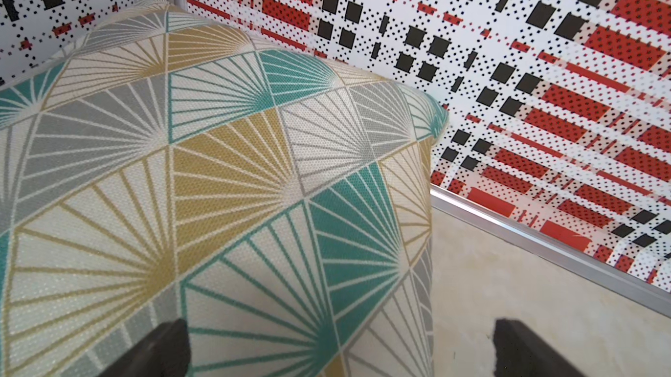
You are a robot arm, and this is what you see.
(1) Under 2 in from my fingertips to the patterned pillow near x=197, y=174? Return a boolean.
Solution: False
